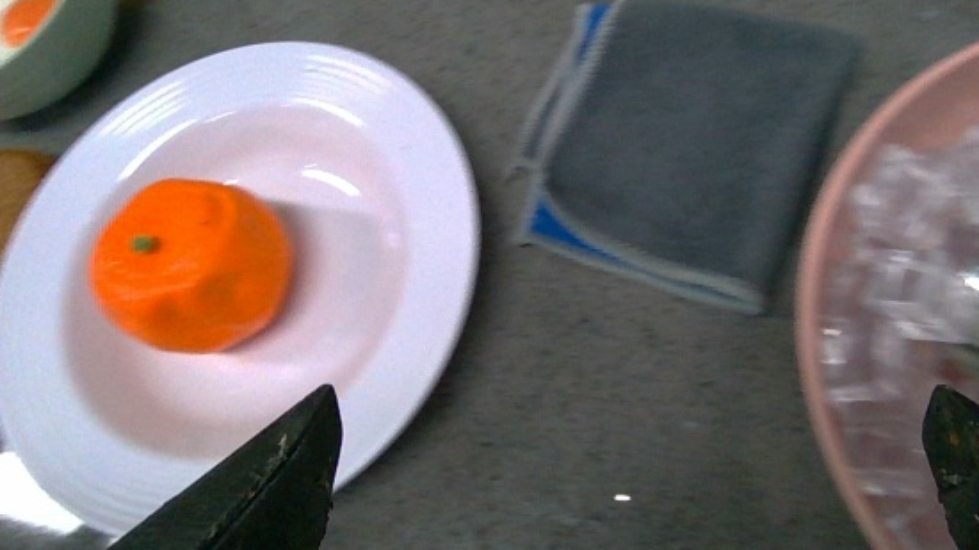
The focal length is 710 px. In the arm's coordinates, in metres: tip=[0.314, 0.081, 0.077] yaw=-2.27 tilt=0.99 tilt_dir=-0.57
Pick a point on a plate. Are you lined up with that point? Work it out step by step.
Plate: pixel (116, 422)
Where the gripper would land if lowered vertically: (673, 523)
Gap right in the picture ≈ -0.222 m
Gap up in the picture ≈ 0.034 m
Picture right, in the arm's axes = (cos(yaw), sin(yaw)) = (cos(-2.27), sin(-2.27)) = (-0.644, -0.765)
Picture up, in the arm's axes = (-sin(yaw), cos(yaw)) = (0.765, -0.644)
Move = gap right × picture right + gap up × picture up = -0.222 × (-0.644, -0.765) + 0.034 × (0.765, -0.644) = (0.169, 0.148) m
Goal = tip + move = (0.314, 0.081) + (0.169, 0.148) = (0.483, 0.229) m
Distance to move = √(0.169² + 0.148²) = 0.225 m
Lined up (within 0.02 m)? 0.225 ≥ 0.02, so no
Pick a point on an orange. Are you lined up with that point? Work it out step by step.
Orange: pixel (191, 264)
Where the gripper would land if lowered vertically: (673, 523)
Gap right in the picture ≈ -0.176 m
Gap up in the picture ≈ 0.086 m
Picture right, in the arm's axes = (cos(yaw), sin(yaw)) = (cos(-2.27), sin(-2.27)) = (-0.644, -0.765)
Picture up, in the arm's axes = (-sin(yaw), cos(yaw)) = (0.765, -0.644)
Move = gap right × picture right + gap up × picture up = -0.176 × (-0.644, -0.765) + 0.086 × (0.765, -0.644) = (0.179, 0.079) m
Goal = tip + move = (0.314, 0.081) + (0.179, 0.079) = (0.493, 0.160) m
Distance to move = √(0.179² + 0.079²) = 0.196 m
Lined up (within 0.02 m)? 0.196 ≥ 0.02, so no
